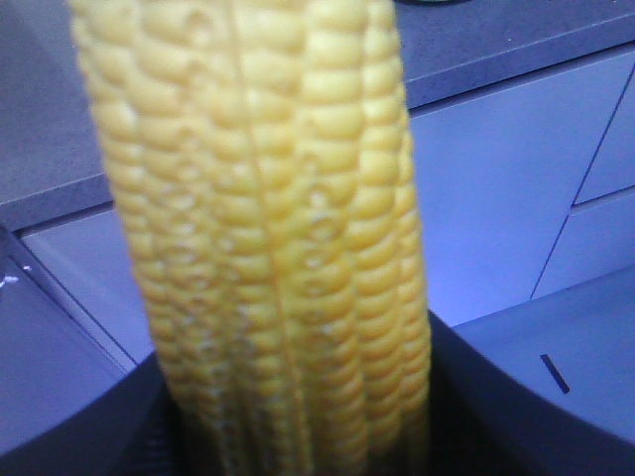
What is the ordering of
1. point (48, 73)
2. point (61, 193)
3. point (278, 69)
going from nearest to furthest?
point (278, 69)
point (61, 193)
point (48, 73)

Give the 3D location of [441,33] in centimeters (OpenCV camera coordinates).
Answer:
(15.7, -21.2, 56.6)

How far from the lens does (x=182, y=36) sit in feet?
0.203

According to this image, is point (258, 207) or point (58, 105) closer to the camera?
point (258, 207)

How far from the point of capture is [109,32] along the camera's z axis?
0.066 meters

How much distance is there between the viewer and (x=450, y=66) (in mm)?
512

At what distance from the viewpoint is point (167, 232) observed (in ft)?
0.238

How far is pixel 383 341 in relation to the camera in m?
0.079

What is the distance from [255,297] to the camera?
7.3 centimetres

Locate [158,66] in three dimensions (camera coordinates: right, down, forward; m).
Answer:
(-0.019, -0.019, 0.063)

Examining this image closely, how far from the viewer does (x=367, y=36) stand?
6.9 cm

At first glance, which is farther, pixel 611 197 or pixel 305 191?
pixel 611 197

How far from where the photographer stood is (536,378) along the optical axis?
1195 millimetres

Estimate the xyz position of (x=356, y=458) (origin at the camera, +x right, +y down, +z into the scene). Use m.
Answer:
(0.009, 0.041, 0.085)

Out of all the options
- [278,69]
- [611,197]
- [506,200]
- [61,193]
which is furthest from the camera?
[611,197]

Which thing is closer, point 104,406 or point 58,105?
point 104,406

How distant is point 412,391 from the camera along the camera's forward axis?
0.085 metres

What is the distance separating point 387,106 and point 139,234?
0.139ft

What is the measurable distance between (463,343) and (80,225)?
0.557 m

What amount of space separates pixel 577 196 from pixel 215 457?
889mm

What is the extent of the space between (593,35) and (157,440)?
64.8cm
